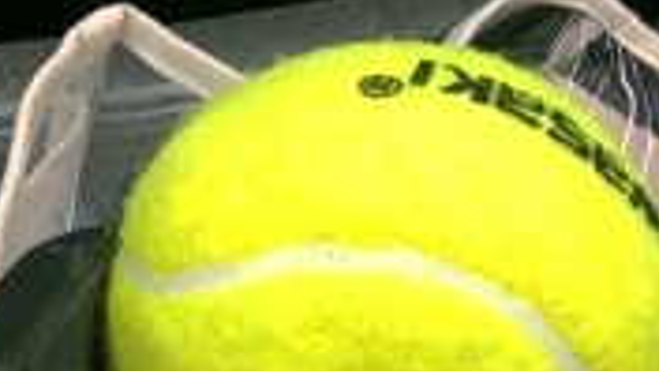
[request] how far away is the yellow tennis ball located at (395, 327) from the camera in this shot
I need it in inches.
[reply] 2.7 inches.
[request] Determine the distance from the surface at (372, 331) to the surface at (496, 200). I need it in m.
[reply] 0.016 meters.
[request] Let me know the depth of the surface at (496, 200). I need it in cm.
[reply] 7.3 centimeters.
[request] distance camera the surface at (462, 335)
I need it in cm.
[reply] 6.9 centimeters.
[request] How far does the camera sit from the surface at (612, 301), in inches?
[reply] 2.9 inches.
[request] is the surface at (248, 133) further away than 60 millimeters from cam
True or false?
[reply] True.
